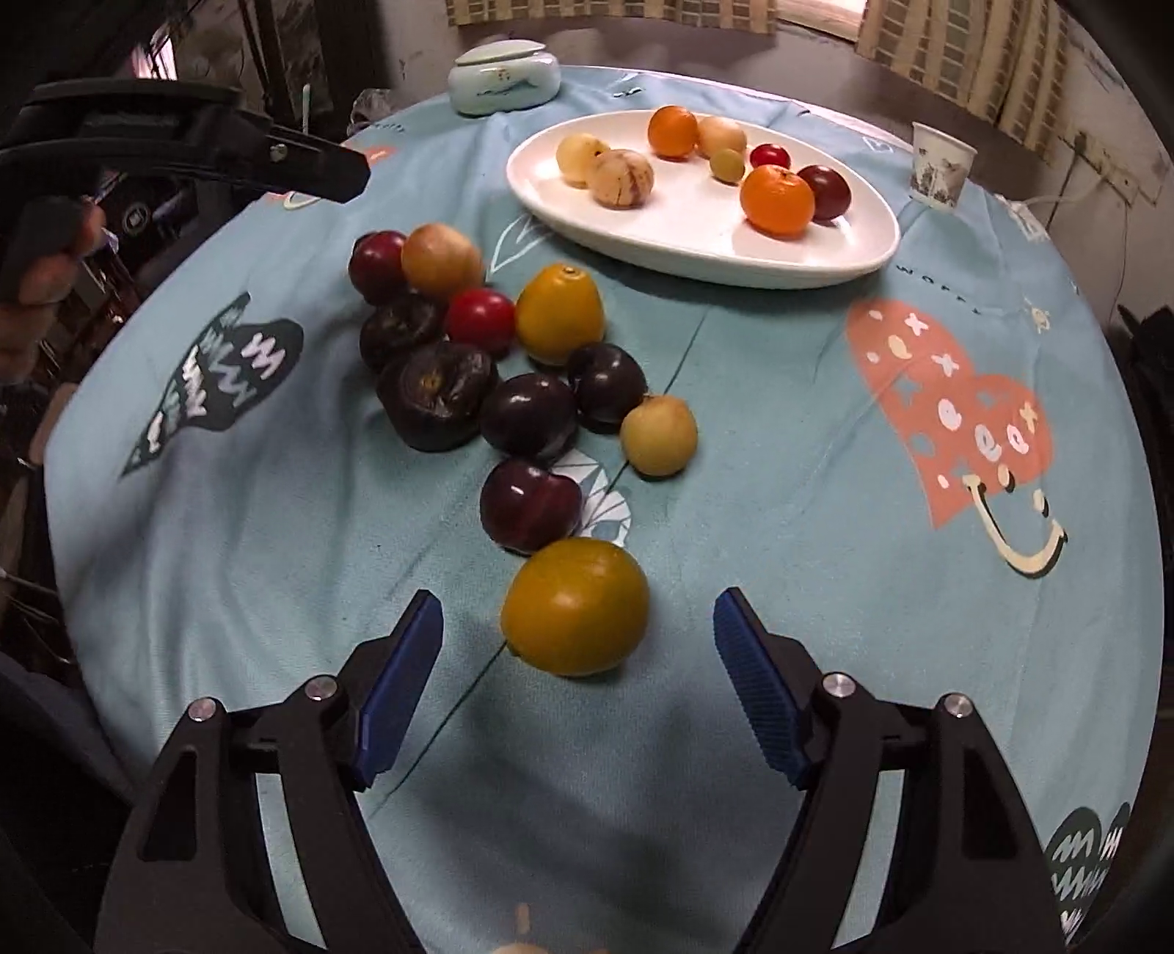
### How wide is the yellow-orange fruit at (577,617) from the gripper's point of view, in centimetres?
4 cm

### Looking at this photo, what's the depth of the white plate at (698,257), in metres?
0.17 m

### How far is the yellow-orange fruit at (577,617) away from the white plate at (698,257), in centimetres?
15 cm

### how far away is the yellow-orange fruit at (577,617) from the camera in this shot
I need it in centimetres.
11 cm

